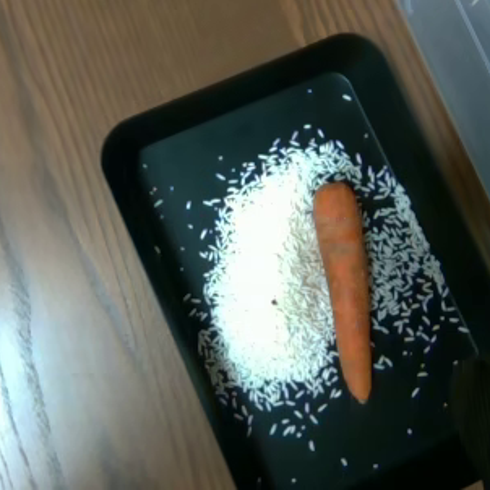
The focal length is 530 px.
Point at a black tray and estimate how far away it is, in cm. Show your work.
Position in the image: (205, 133)
Edge pixels: (181, 351), (466, 230)
Size in pixels = sqrt((466 - 181)^2 + (351 - 230)^2) = 310 px
True size ≈ 20.1 cm
Depth = focal length * true size / size in pixels = 530 * 20.1 / 310 = 34.4 cm
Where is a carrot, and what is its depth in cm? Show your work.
Position in the image: (338, 216)
Edge pixels: (332, 184), (366, 401)
Size in pixels = sqrt((366 - 332)^2 + (401 - 184)^2) = 220 px
True size ≈ 13.8 cm
Depth = focal length * true size / size in pixels = 530 * 13.8 / 220 = 33.2 cm
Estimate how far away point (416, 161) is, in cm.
34.8
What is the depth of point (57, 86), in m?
0.356
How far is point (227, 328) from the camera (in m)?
0.337
